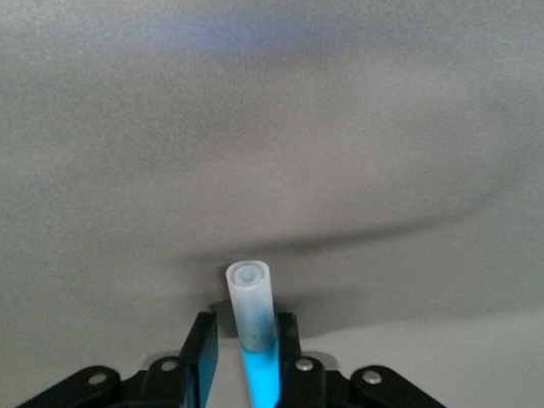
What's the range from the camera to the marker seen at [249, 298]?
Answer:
5.4in
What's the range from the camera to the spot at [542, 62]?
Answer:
4.2in
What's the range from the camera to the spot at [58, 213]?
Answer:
5.1in
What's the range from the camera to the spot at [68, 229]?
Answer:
5.3in
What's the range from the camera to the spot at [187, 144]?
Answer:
4.6in
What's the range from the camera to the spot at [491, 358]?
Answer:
7.0in
